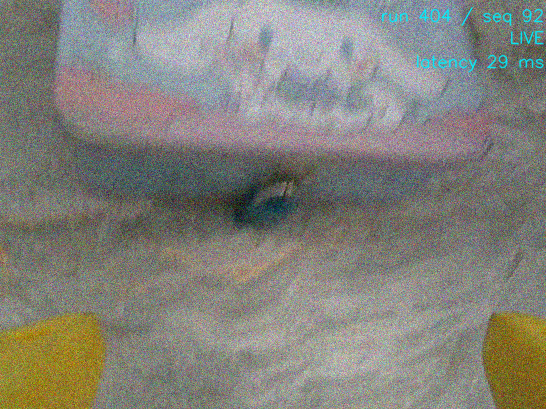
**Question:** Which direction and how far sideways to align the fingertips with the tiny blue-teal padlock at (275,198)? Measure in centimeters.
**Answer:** Left: 0.7 centimeters.

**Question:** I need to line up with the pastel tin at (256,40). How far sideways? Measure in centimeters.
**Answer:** Left: 1.4 centimeters.

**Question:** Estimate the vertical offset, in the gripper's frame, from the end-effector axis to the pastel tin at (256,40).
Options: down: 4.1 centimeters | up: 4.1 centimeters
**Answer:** up: 4.1 centimeters

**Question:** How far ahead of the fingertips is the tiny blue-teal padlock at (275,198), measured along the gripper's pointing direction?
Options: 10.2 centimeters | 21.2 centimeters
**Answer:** 10.2 centimeters

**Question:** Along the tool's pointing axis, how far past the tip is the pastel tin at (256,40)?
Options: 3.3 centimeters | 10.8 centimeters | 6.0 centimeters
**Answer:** 10.8 centimeters

